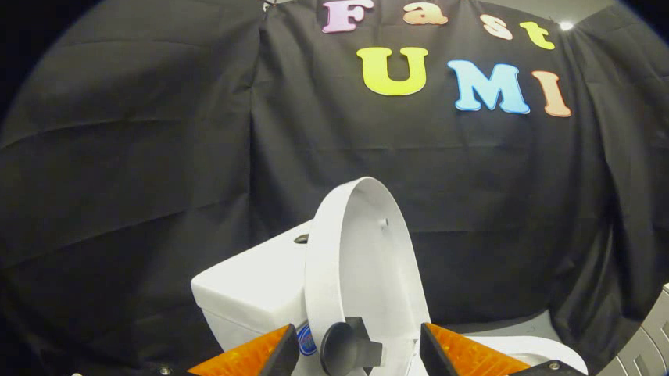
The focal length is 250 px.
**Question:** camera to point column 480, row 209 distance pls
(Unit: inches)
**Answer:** approx. 39 inches

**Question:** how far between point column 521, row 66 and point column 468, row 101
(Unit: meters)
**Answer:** approx. 0.46 meters

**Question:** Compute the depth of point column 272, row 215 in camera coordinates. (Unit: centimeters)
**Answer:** approx. 110 centimeters

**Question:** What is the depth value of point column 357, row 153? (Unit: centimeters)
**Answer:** approx. 110 centimeters

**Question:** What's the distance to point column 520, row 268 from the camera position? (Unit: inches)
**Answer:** approx. 37 inches

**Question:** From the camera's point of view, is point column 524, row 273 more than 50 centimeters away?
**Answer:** yes

